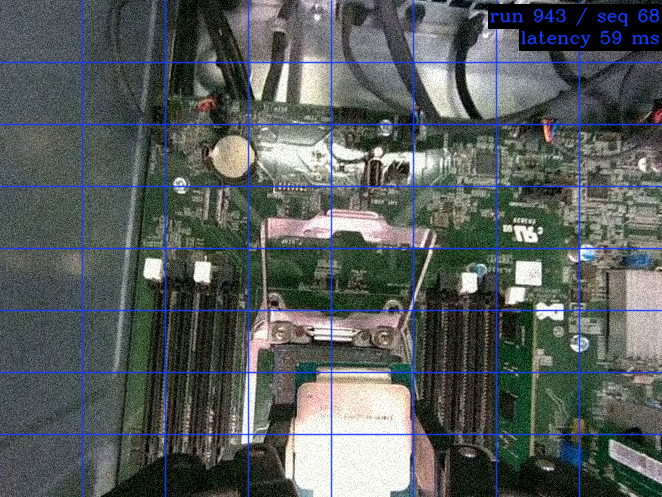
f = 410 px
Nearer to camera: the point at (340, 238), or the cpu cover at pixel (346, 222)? the cpu cover at pixel (346, 222)
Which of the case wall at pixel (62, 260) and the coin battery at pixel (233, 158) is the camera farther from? the coin battery
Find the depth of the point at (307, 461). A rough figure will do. 6 inches
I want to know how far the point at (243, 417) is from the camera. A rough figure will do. 7 inches
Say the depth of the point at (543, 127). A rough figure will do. 7 inches
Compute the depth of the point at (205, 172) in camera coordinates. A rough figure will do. 8 inches
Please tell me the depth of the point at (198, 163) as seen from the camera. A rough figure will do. 8 inches
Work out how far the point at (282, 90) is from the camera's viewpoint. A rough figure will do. 8 inches
